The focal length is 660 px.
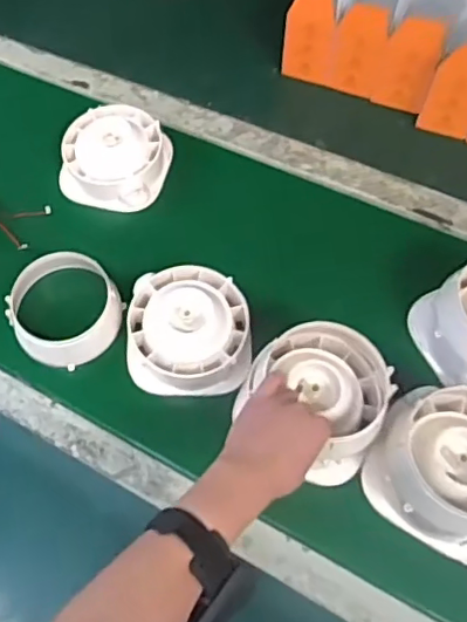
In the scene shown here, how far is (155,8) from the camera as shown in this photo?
949 mm

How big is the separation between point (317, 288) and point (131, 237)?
23.3 cm

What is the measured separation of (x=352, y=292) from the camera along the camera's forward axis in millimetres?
782

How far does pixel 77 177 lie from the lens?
2.626 ft

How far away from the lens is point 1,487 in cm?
66.6

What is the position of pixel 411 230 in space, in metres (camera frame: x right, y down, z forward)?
(0.194, -0.095, 0.768)

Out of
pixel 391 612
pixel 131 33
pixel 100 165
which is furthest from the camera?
pixel 131 33

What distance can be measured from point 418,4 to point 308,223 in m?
0.309

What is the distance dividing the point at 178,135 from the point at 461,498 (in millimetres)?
530

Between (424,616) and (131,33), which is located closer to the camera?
(424,616)

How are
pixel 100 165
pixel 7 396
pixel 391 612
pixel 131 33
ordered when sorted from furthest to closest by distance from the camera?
pixel 131 33 → pixel 100 165 → pixel 7 396 → pixel 391 612

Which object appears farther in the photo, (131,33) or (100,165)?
(131,33)

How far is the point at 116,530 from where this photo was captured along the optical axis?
26.26 inches

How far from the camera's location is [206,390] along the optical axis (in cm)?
71.4

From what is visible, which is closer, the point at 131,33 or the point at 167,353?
the point at 167,353

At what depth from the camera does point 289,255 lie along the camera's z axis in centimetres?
79.8

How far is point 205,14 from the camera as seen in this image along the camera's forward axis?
0.939 metres

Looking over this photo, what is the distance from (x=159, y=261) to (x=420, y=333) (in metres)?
0.304

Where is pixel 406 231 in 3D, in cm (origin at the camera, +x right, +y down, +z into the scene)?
(18.9, -9.3, 76.9)

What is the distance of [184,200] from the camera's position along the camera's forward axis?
826 millimetres

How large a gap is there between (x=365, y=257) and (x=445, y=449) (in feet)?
0.738

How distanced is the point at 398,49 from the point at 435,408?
1.377ft

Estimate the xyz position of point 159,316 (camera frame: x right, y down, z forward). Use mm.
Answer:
(-81, 4, 707)
